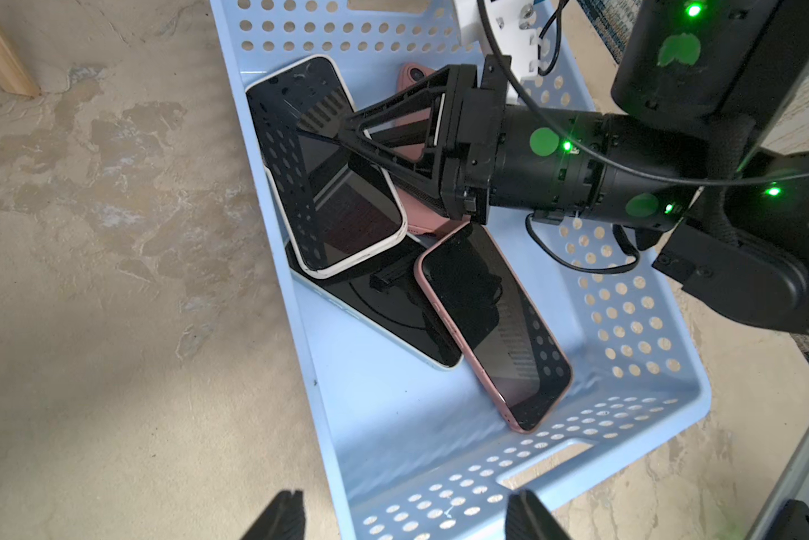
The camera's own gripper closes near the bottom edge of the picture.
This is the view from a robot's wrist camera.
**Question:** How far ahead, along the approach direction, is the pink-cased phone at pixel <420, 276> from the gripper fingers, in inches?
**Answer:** 7.3 in

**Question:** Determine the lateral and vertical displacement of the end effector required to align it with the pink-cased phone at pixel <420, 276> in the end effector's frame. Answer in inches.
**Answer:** 0.3 in to the right, 0.9 in down

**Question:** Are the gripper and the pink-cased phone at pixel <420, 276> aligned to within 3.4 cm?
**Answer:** yes

